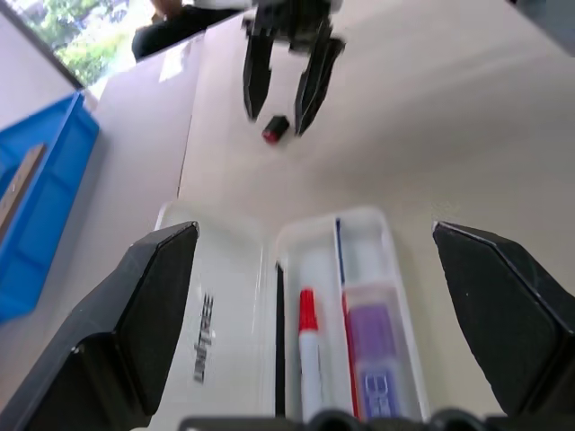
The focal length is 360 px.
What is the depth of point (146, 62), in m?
0.667
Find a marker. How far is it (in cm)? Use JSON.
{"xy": [312, 401], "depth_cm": 20.9}
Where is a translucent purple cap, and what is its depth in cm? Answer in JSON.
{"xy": [370, 322], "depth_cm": 22.1}
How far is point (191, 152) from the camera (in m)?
0.425
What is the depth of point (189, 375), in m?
0.193
